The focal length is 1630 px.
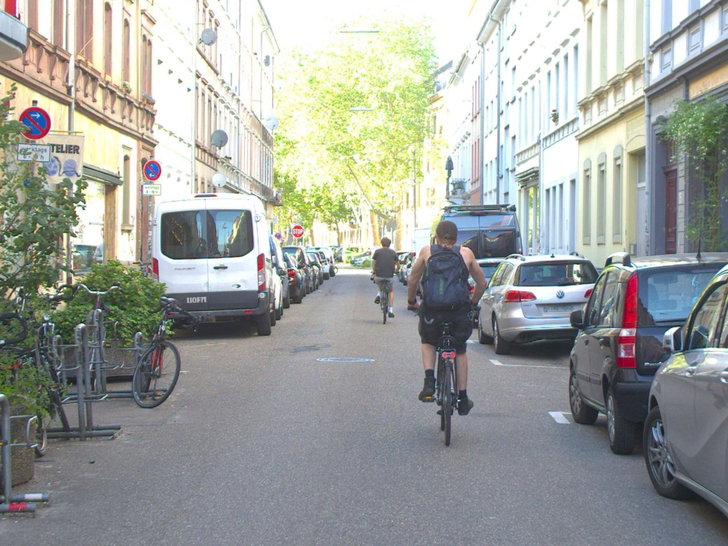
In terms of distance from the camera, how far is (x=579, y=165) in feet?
155

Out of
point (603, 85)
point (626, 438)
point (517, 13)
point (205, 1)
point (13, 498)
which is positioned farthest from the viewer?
point (517, 13)

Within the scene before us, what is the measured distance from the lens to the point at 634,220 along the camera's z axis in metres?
37.6

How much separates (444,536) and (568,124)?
4243 centimetres

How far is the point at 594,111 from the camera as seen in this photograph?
44136 mm

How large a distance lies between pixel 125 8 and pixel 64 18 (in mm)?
8004

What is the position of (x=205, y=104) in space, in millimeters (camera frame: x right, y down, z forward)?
(-5548, -5862, 57358)

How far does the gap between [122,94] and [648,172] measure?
12337 millimetres

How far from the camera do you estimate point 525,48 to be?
211ft

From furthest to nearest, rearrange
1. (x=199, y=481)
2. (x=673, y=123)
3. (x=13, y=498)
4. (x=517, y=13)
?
(x=517, y=13), (x=673, y=123), (x=199, y=481), (x=13, y=498)

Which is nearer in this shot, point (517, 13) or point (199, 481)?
point (199, 481)

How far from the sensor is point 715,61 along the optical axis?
26920 mm

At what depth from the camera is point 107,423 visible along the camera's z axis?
13942 millimetres

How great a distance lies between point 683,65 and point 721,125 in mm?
5654

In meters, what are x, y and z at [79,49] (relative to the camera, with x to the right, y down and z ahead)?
(-5.65, -4.41, 32.45)

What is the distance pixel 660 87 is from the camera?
110 ft

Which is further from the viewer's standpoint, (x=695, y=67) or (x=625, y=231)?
(x=625, y=231)

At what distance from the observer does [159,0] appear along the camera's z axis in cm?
4498

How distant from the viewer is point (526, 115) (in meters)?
64.0

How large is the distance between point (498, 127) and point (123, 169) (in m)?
41.3

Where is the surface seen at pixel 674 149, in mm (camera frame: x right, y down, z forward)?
(6143, -2413, 32247)

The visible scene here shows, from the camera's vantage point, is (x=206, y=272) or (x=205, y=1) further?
(x=205, y=1)

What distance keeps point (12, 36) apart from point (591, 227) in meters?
25.4
